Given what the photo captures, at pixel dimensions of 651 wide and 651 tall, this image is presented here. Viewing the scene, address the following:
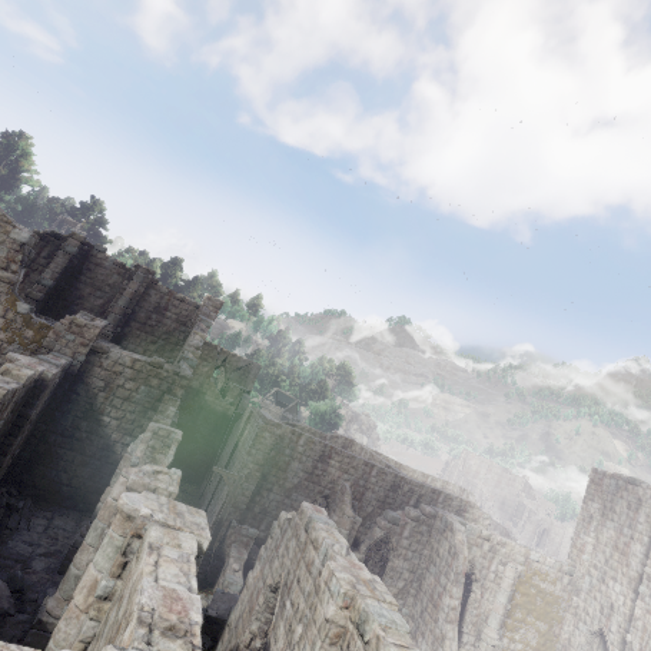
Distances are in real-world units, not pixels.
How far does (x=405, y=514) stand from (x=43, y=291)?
24.8m

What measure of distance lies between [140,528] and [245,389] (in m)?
32.7

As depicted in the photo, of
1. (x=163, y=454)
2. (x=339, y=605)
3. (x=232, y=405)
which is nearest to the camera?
(x=339, y=605)

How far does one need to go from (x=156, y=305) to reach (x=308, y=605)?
24499 mm

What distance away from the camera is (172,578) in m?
6.57

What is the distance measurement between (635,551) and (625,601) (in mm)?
2535

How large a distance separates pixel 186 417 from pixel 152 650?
35691 mm

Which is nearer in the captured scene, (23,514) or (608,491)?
(23,514)

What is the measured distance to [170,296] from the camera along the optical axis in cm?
3197

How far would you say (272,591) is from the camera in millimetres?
14387

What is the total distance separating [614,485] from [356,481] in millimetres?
15495

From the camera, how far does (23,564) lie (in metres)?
16.5

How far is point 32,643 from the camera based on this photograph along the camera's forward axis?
1247 cm

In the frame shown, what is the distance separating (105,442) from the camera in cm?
2223

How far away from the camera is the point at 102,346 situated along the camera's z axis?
22108 mm

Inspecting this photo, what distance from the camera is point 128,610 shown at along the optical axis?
6082mm

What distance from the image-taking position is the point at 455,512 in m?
30.0

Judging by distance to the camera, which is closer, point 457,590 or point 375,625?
point 375,625

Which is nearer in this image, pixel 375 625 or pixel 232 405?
pixel 375 625

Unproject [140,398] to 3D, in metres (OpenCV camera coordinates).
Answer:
(-8.74, 3.41, 22.66)

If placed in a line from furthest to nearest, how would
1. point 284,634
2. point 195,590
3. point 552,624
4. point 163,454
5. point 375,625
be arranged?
1. point 552,624
2. point 163,454
3. point 284,634
4. point 375,625
5. point 195,590

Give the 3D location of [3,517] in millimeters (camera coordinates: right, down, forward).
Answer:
(-12010, 7119, 18374)

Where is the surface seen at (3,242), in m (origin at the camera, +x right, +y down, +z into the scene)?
(-14.27, -3.76, 20.99)
